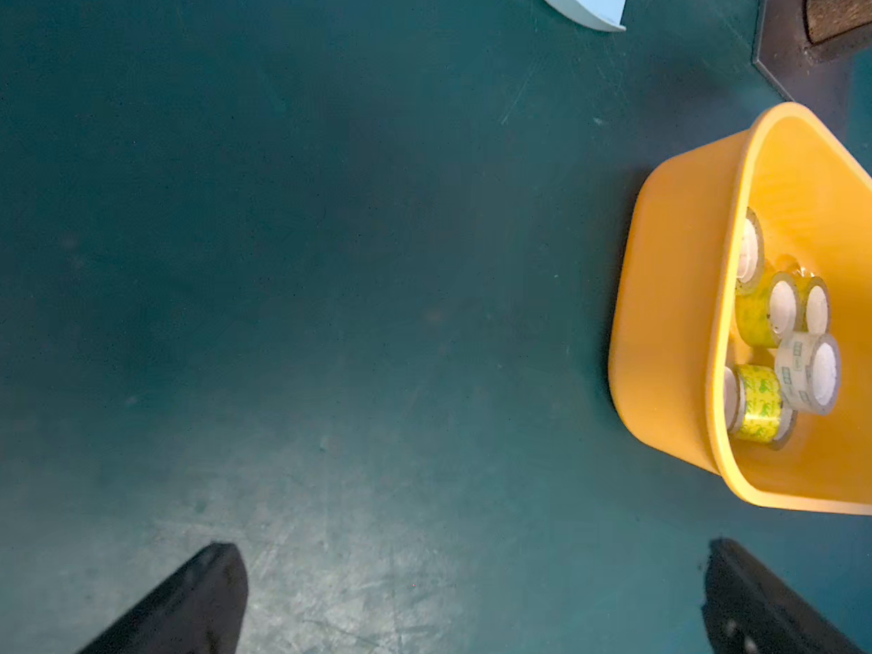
The tape roll near (806,356) lies ahead of the gripper tips, along the gripper axis, by 15.5 cm.
The yellow box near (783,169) lies ahead of the gripper tips, along the gripper axis, by 18.1 cm.
The alignment correction needed for the yellow box in the gripper's own frame is 16.3 cm right and 2.3 cm up.
